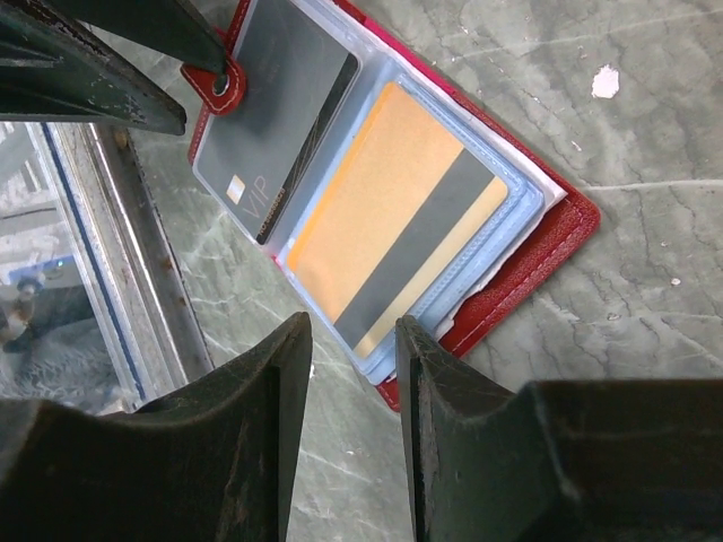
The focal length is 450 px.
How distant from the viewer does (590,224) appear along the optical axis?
12.1 centimetres

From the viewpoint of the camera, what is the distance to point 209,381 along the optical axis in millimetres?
91

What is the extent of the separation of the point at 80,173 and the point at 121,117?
176 mm

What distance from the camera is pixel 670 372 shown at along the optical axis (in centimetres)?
12.1

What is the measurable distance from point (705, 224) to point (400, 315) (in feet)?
0.29

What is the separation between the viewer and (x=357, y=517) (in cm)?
20.8

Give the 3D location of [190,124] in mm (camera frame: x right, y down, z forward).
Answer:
(-89, -71, 218)

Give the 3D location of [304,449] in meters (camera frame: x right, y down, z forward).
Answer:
(-0.033, 0.091, 0.220)

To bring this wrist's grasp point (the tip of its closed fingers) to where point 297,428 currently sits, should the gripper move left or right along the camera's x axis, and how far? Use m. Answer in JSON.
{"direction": "left", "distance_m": 0.018}

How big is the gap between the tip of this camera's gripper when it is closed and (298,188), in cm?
5.7

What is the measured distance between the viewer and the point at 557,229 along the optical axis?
0.12 m

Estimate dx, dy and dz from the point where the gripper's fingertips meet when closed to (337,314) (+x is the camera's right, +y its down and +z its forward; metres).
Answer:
(-0.010, 0.001, 0.023)

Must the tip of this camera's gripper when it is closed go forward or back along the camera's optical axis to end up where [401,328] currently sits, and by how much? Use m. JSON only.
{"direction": "back", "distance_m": 0.022}

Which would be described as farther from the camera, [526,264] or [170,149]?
[170,149]

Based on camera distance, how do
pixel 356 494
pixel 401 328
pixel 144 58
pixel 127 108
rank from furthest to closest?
pixel 144 58, pixel 356 494, pixel 127 108, pixel 401 328

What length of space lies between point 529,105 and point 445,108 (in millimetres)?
24

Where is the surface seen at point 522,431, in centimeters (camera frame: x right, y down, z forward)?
(1.4, 1.5, 4.2)

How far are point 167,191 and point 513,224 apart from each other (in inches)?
7.64

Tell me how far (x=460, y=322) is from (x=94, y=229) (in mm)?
272

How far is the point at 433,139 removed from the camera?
13.5 centimetres

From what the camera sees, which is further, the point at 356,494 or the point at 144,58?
the point at 144,58

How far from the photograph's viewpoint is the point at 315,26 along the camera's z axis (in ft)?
0.50

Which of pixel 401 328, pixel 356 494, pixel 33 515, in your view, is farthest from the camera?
pixel 356 494

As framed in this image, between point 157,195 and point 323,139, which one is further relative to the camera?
point 157,195

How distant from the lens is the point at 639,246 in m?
0.12

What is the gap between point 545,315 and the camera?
0.451 feet

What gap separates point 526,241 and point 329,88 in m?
0.08
